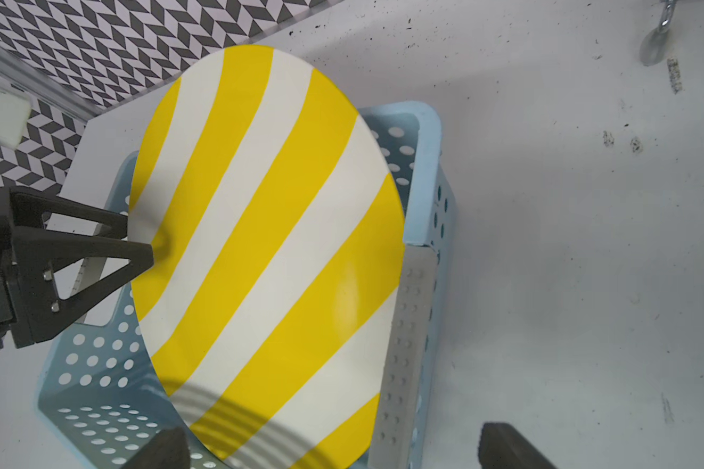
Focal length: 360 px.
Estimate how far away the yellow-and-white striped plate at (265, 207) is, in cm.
21.0
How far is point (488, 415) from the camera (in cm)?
18.5
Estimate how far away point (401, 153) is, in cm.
18.7
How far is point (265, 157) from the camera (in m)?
0.200
